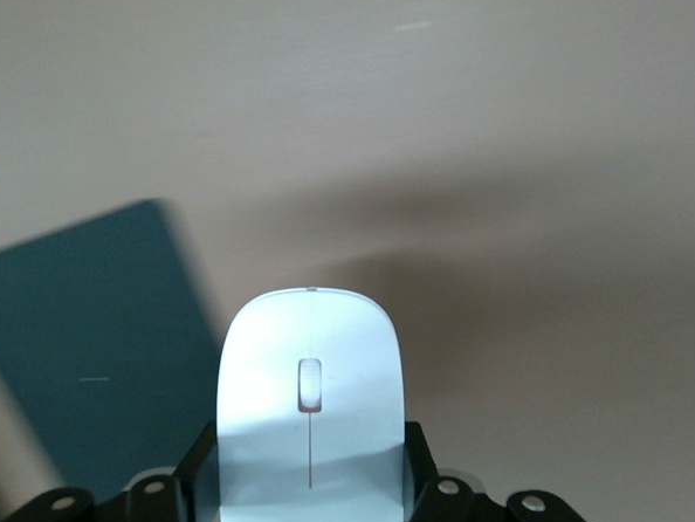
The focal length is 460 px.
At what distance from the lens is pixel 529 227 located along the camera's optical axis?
0.805 ft

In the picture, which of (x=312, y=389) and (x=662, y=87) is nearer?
(x=312, y=389)

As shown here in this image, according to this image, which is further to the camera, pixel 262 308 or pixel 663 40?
pixel 663 40

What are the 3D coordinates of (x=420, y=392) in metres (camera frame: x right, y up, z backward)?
(0.045, -0.081, -0.276)

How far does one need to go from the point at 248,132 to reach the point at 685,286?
25.1cm

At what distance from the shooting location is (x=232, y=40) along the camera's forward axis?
0.760ft

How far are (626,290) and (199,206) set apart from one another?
242 millimetres

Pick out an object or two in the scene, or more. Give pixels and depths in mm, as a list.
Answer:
- mouse (311, 418): 140 mm

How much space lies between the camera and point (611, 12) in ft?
0.710

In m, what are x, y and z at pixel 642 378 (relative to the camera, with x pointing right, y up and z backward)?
(0.172, -0.069, -0.263)

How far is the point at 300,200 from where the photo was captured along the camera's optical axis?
251mm

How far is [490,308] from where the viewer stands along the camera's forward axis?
0.259m

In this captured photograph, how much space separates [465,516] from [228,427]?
73mm

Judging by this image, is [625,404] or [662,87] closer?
[662,87]

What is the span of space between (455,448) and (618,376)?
0.106m

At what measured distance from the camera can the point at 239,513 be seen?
5.31 inches

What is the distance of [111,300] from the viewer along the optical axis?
10.79 inches

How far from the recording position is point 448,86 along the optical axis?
230 mm
